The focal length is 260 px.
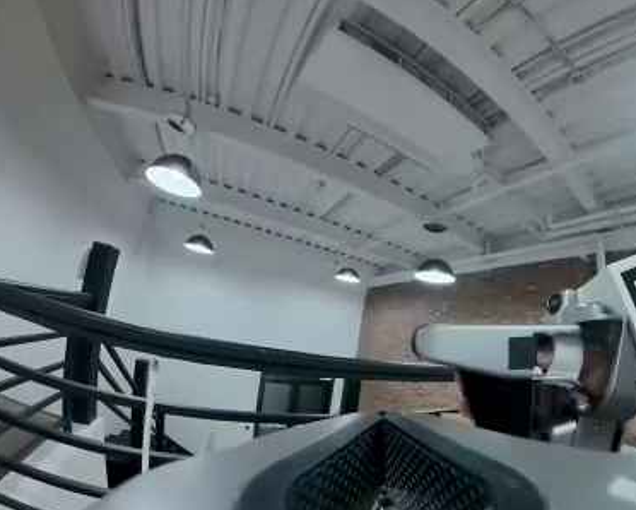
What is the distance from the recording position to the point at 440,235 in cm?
437.8

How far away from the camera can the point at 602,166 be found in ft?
5.343

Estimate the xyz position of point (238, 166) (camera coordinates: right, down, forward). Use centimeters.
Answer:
(-120.7, -132.1, 389.5)

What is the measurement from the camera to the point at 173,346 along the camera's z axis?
732 mm

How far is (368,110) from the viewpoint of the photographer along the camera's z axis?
1.875 meters

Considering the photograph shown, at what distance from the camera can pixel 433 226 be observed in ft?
9.746

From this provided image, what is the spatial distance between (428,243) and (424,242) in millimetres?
87

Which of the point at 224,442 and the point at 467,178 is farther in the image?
the point at 224,442

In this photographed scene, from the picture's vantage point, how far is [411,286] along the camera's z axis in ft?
18.316

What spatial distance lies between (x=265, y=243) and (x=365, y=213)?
9.865ft

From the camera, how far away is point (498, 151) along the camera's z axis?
84.64 inches

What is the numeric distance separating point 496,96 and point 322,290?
19.619 feet

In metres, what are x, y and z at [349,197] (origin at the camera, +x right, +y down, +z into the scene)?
(0.485, -0.921, 4.103)

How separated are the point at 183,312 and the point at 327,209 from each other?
3.842m

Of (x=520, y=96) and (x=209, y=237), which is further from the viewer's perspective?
(x=209, y=237)

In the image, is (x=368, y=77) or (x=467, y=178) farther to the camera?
(x=467, y=178)

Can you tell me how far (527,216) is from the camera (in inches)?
113.28
